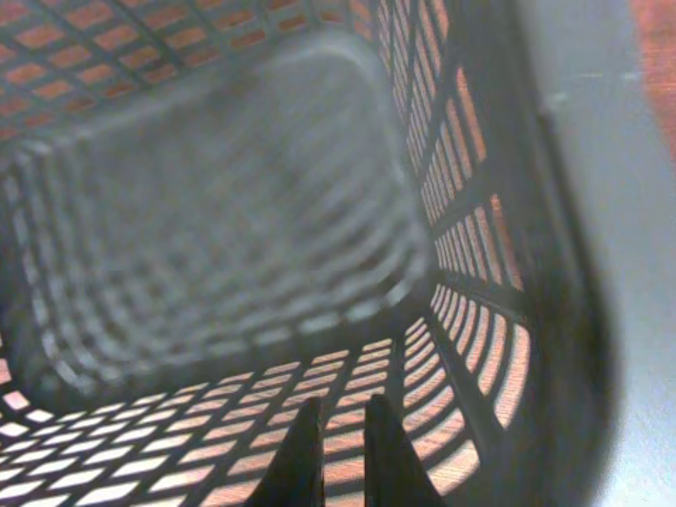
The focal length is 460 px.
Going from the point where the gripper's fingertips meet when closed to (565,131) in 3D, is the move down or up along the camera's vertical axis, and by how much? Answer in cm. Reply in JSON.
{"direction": "up", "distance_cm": 5.5}

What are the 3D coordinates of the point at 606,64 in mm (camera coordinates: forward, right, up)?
(74, 45, 32)

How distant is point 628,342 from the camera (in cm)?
7.3

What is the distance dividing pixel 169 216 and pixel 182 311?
0.077 metres

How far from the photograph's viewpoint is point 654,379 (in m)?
0.072

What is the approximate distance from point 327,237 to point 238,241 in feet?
0.232

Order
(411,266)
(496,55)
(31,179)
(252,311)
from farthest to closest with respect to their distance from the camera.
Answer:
(31,179) > (252,311) > (411,266) > (496,55)

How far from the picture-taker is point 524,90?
8.3cm

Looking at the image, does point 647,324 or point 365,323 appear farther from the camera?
point 365,323

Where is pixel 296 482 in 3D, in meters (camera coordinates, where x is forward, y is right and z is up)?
(0.063, -0.006, -0.031)

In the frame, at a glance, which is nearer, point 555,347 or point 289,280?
point 555,347

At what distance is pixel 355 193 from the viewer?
0.339 metres

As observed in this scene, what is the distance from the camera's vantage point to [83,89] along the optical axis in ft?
1.122

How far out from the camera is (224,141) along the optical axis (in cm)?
36.1

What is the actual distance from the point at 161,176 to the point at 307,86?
0.454 feet

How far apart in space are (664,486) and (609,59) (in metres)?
0.070

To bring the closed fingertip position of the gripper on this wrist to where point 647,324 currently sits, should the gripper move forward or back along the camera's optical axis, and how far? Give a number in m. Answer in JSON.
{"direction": "back", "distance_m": 0.023}

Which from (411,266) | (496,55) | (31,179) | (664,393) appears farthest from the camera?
(31,179)

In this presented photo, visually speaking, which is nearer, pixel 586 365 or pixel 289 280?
pixel 586 365

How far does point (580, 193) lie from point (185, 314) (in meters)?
0.337

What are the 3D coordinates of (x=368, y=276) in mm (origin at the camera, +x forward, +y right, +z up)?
(336, 23, -17)

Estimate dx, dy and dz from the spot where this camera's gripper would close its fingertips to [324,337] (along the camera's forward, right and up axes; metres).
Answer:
(0.247, -0.012, -0.028)

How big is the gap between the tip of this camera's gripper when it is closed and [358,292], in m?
0.243

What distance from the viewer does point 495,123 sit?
0.103 metres

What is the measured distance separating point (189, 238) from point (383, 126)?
0.574 ft

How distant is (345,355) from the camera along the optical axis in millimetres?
320

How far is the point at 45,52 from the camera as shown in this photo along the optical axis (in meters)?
0.298
